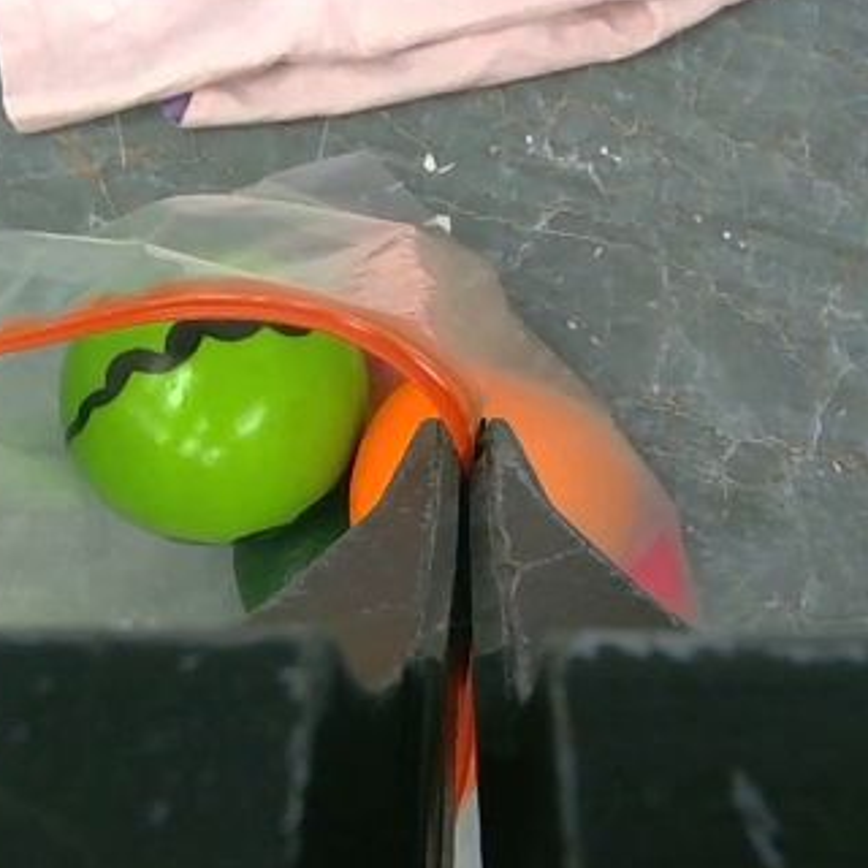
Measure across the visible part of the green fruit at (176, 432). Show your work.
Real size ≈ 7.7 cm
Edge pixels: (66, 432), (359, 432)
Size in pixels = 359 - 66 = 293 px
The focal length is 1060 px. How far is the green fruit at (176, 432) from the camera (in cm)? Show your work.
Distance from the camera = focal length × real size / size in pixels = 1060 × 7.7 / 293 = 27.9 cm
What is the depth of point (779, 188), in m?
0.442
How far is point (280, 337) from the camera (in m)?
0.275
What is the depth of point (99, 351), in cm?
27.0
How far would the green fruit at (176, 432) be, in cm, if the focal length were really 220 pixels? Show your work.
Distance from the camera = focal length × real size / size in pixels = 220 × 7.7 / 293 = 5.8 cm
